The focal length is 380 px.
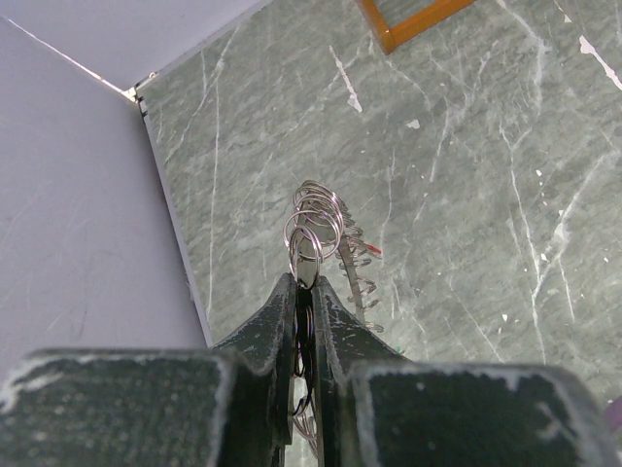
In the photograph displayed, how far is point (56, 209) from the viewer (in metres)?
0.390

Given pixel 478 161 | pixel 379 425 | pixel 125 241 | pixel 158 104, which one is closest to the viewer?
pixel 379 425

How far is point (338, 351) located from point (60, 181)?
1.448 feet

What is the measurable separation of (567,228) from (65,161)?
53.1 cm

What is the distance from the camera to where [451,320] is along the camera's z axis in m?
0.375

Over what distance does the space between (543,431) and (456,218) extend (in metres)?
0.385

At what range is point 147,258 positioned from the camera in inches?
18.87

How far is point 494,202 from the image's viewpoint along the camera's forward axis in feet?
1.247

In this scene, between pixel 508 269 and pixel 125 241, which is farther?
pixel 125 241

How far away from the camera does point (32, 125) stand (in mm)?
411

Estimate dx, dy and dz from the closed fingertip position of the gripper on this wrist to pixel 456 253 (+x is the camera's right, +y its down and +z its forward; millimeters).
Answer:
(147, -1, 235)

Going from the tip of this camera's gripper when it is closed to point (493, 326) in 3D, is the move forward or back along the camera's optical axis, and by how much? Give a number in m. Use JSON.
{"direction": "forward", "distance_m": 0.212}

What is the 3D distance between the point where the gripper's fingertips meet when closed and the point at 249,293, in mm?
322

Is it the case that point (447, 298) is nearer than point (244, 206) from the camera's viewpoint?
Yes

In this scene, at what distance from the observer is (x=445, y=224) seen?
1.290 feet

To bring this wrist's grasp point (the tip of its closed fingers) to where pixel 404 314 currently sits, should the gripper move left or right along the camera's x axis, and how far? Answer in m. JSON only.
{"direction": "right", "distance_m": 0.096}

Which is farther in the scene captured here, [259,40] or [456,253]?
[259,40]

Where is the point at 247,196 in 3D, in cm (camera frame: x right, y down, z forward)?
(-7.9, -5.1, 48.3)

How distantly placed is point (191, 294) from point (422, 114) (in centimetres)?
36.8

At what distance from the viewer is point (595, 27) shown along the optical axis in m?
0.376

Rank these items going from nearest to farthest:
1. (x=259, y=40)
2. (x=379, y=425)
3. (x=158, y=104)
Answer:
1. (x=379, y=425)
2. (x=259, y=40)
3. (x=158, y=104)

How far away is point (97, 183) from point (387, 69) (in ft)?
1.229

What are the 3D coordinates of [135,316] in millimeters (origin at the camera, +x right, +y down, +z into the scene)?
(-193, 89, 418)

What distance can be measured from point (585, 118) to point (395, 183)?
19.0 centimetres

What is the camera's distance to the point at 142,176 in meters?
0.547

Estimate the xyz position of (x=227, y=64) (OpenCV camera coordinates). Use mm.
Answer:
(-116, -241, 533)

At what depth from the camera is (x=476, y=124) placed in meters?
0.400
